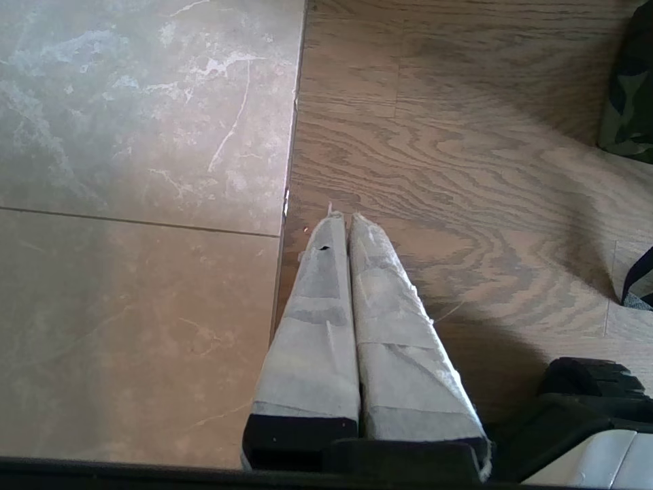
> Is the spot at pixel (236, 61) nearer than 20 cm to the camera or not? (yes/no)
No.
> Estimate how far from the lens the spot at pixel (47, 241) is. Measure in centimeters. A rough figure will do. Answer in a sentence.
The distance from the camera to the spot at pixel (47, 241) is 57 cm.
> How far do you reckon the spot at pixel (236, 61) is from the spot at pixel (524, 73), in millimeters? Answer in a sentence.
In the real scene, the spot at pixel (236, 61) and the spot at pixel (524, 73) are separated by 387 mm, point to point.
